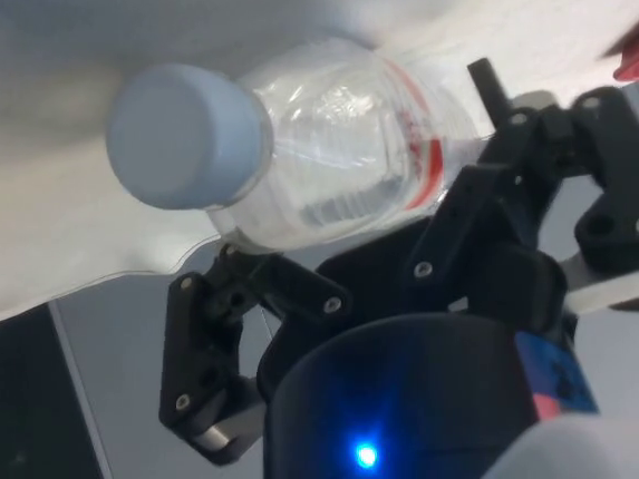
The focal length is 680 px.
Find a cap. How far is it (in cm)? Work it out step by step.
Location: (185, 128)
Opposite edges: (182, 208), (188, 65)
Apparent size = √((188 − 182)² + (208 − 65)²) = 143 px
Physical size ≈ 3.1 cm
Depth = focal length × physical size / apparent size = 680 × 3.1 / 143 = 14.7 cm
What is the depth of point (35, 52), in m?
0.157
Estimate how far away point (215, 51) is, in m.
0.193
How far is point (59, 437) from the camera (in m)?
1.281
